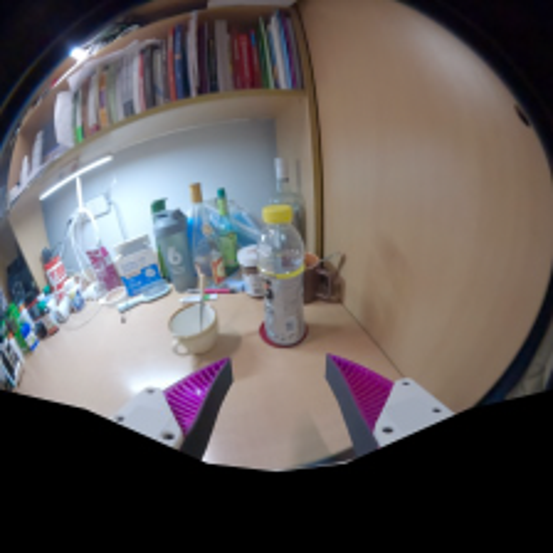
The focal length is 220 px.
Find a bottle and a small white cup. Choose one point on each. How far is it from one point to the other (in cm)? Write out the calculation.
Bottle: at (280, 245), depth ≈ 30.1 cm
Small white cup: at (183, 324), depth ≈ 39.0 cm
Gap in the image plane ≈ 23.4 cm
Depth gap = 39.0 - 30.1 = 8.9 cm
Total distance = √(gap in the image plane² + depth gap²) = √(23.4² + 8.9²) = 25.0 cm
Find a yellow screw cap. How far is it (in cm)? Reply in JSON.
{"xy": [280, 213], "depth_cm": 29.3}
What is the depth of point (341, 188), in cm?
37.7
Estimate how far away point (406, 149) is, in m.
0.202
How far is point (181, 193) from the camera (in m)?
0.689
